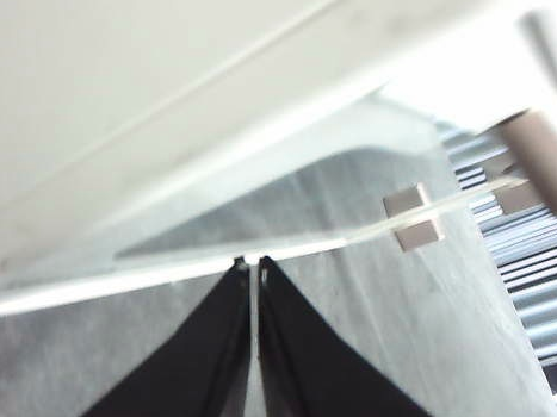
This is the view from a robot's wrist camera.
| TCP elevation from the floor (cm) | 12.6 |
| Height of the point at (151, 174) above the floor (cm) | 13.7 |
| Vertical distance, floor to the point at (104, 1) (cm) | 13.9 |
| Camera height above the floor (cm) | 19.9 |
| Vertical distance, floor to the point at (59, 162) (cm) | 11.6 |
